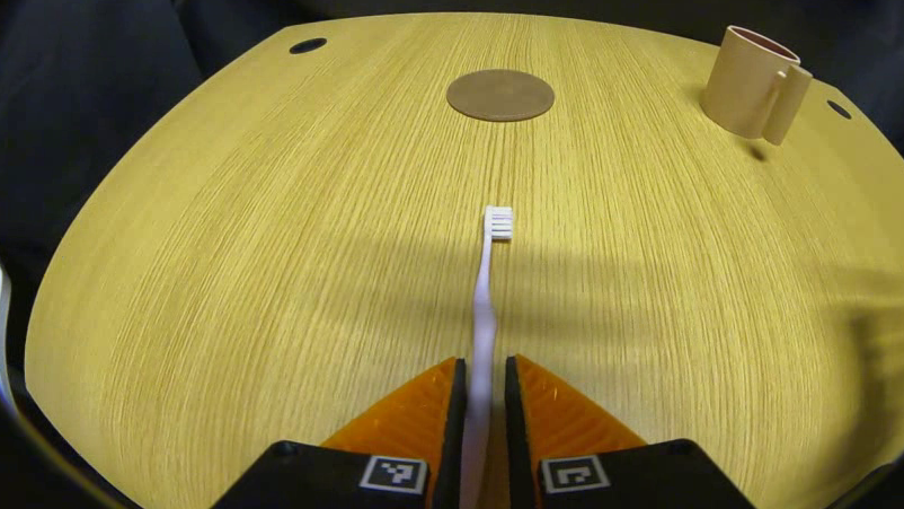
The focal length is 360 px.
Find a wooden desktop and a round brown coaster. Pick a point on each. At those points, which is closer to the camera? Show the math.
Wooden desktop: at (247, 256), depth: about 17.7 cm
Round brown coaster: at (501, 94), depth: about 28.1 cm
Comparison: 17.7 < 28.1
Closer: wooden desktop
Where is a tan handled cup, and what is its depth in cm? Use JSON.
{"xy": [754, 98], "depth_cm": 22.5}
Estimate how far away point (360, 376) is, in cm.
14.0
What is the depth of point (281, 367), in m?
0.139
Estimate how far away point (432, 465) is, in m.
0.073
